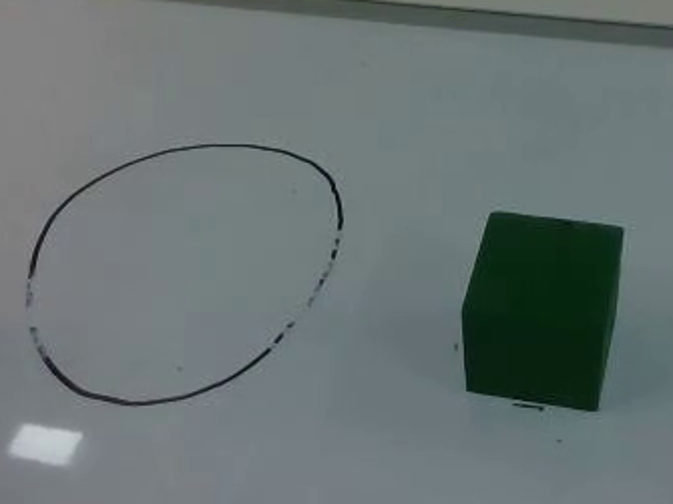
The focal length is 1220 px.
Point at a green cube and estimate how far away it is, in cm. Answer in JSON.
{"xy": [543, 308], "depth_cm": 40.9}
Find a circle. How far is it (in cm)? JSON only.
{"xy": [187, 270], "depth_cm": 49.9}
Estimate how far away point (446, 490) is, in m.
0.424
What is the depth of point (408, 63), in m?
0.579
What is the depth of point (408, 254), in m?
0.498
